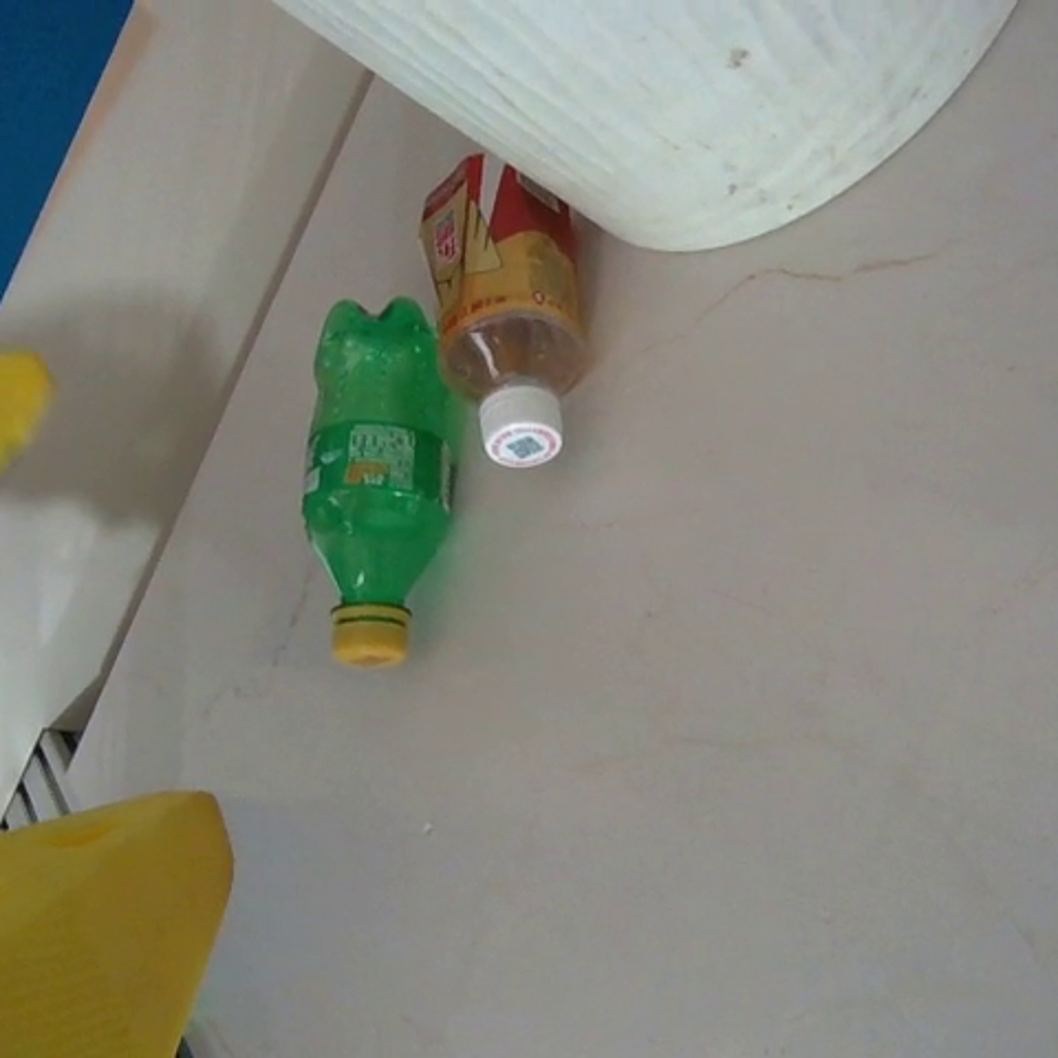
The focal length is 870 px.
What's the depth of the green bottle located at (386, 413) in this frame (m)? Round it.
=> Roughly 0.36 m.
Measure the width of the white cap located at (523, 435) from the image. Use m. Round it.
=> Roughly 0.03 m.
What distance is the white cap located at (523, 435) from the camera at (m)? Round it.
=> Roughly 0.32 m.
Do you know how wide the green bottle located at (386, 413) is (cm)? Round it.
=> Roughly 6 cm.
